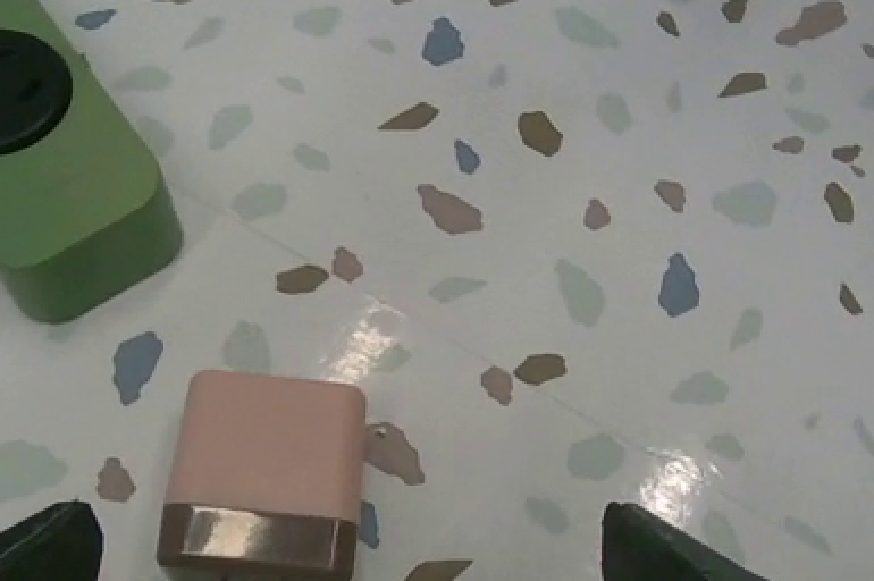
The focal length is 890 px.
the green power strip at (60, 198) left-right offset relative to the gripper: Left by 6.9 cm.
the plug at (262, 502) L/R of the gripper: Left.
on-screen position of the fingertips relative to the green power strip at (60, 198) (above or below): Below.
